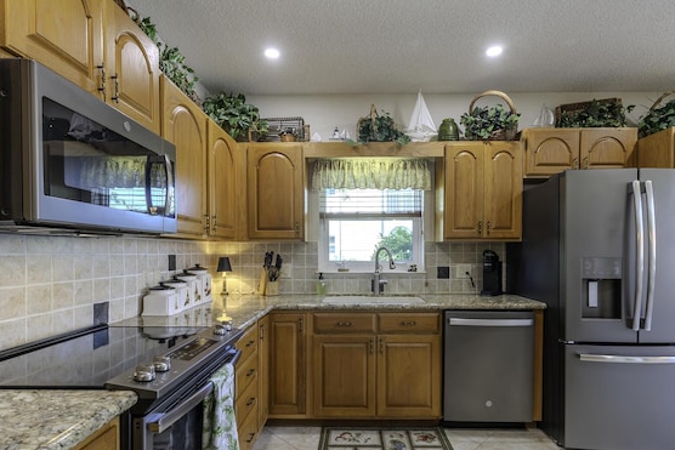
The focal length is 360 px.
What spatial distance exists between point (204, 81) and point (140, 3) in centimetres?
91

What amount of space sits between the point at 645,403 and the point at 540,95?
2.46 meters

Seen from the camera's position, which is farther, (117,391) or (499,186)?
(499,186)

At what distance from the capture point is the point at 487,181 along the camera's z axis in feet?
9.16

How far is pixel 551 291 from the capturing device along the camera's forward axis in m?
2.37

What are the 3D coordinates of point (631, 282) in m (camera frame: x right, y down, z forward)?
(1.82, 0.35, 2.12)

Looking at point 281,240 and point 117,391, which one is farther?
point 281,240

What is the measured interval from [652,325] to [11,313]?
327cm

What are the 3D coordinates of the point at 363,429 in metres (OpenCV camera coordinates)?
(0.19, 1.46, 2.49)

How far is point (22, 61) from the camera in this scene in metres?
0.94

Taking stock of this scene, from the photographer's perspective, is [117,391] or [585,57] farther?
[585,57]

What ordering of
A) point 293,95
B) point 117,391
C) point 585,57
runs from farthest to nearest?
point 293,95 → point 585,57 → point 117,391

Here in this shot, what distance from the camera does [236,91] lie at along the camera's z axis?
3182 mm

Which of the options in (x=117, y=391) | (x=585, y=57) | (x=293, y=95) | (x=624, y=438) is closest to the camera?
(x=117, y=391)

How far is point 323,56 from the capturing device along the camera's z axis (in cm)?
257

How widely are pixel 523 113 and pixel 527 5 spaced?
1.29 metres

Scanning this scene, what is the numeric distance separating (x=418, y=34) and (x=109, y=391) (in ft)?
7.81

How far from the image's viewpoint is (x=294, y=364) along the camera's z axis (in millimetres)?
2551

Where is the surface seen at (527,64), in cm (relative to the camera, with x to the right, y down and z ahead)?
(141, -118, 264)

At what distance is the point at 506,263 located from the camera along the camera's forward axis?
3047mm

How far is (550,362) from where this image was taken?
233 cm

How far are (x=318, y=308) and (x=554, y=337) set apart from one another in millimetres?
1608

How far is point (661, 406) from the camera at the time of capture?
6.95 ft
